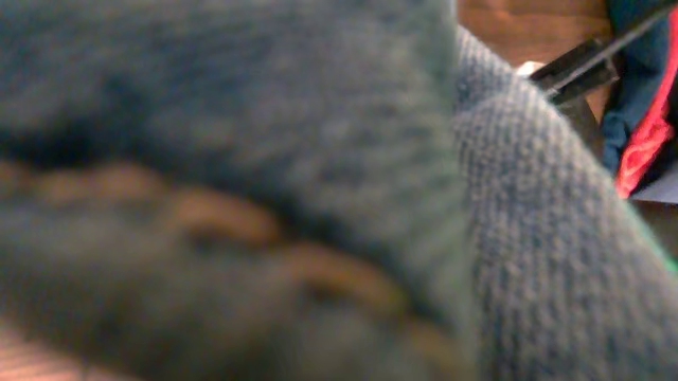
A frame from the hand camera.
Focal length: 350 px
Q1. Are the camera and point column 614, row 61 separated by more than 70 centimetres?
A) Yes
B) No
A1. B

Q2. Kindly provide the distance between point column 462, row 20 and point column 661, row 47.
A) 17 centimetres
B) 10 centimetres
A2. A

Q3. depth of point column 497, row 43
A) 15 centimetres
B) 25 centimetres
A3. B

